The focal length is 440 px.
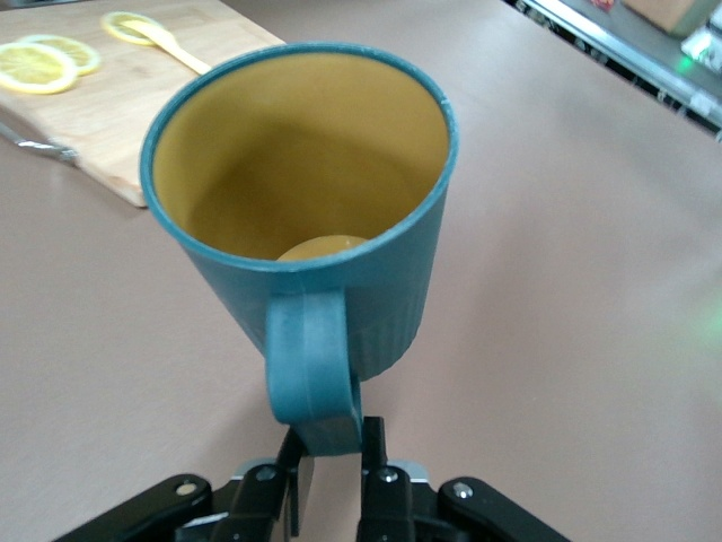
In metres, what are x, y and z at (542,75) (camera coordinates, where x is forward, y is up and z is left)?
(0.972, 0.450, -0.398)

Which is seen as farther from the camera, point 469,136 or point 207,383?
point 469,136

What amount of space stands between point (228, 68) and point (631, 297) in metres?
0.524

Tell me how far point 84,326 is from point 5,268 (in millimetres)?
64

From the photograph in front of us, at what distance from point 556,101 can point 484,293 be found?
2.174ft

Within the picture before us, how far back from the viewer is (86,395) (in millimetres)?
238

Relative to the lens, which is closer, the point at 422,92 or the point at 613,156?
the point at 422,92

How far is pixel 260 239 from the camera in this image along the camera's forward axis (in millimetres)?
171

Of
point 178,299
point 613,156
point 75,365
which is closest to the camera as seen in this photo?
point 75,365

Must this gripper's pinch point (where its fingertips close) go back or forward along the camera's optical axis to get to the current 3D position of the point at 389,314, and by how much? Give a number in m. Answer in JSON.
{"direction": "back", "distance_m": 0.044}

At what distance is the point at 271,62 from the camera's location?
0.127 m

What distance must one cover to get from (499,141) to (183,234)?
63.8 cm

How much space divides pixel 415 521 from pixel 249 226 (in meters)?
0.111

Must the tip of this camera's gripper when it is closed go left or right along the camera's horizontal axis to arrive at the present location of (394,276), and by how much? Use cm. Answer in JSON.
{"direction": "right", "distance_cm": 1.7}

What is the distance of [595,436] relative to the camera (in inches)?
13.77

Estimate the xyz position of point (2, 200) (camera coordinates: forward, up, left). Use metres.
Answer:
(0.297, 0.052, 0.248)

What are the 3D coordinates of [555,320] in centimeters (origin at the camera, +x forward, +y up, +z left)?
(42.7, -4.3, -18.7)

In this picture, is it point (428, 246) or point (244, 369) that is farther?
point (244, 369)

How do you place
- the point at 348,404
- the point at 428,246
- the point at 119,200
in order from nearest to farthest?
the point at 348,404, the point at 428,246, the point at 119,200

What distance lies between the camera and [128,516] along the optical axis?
99 mm

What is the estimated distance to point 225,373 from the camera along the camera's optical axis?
0.274 m

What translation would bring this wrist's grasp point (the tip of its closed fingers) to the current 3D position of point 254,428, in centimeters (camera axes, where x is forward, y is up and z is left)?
(9.5, -2.8, 5.5)

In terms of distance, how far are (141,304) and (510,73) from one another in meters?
0.873

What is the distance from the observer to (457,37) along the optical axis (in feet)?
3.013

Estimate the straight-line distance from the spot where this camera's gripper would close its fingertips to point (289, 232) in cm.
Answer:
8.4

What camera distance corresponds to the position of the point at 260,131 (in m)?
0.141

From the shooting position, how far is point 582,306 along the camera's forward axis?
0.458 metres
